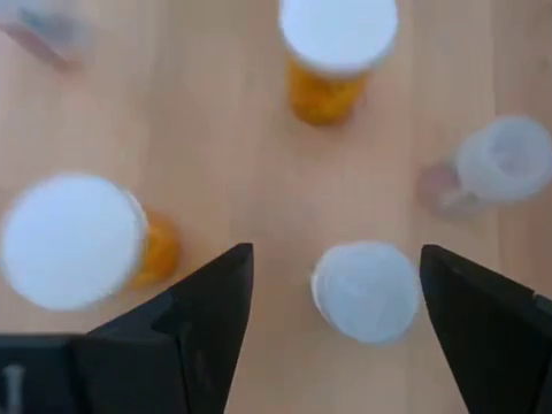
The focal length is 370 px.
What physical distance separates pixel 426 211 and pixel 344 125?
0.061m

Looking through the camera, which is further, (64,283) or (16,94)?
(16,94)

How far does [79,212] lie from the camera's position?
12.2 centimetres

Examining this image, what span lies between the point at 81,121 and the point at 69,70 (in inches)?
1.20

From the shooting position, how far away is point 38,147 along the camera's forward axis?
197 mm

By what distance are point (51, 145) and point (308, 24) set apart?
0.146m

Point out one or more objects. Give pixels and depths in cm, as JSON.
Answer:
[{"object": "small white-capped bottle", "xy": [368, 291], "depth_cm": 11.9}]

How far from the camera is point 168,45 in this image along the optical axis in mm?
208

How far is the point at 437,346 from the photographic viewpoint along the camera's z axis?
171 mm

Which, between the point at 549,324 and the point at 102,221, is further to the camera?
the point at 102,221

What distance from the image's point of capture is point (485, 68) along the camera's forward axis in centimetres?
20.2

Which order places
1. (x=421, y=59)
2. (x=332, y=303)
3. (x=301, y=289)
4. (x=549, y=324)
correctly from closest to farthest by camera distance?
(x=549, y=324)
(x=332, y=303)
(x=301, y=289)
(x=421, y=59)

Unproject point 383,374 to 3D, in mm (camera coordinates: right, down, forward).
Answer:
(50, 78, 169)

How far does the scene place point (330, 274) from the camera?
0.122 meters

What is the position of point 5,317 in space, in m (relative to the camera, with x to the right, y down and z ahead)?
(-0.125, 0.051, 0.180)

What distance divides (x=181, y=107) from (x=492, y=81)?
17.2cm

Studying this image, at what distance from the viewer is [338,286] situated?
0.395ft

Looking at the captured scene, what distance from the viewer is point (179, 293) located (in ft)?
0.262
